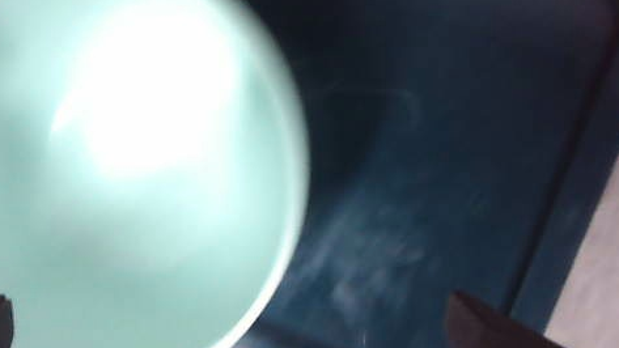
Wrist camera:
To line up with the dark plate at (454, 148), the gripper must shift right.
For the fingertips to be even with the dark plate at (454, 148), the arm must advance 79 millimetres.
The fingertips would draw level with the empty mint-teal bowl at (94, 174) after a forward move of 100 millimetres.
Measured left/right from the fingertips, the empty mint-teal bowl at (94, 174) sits 51 millimetres to the left.
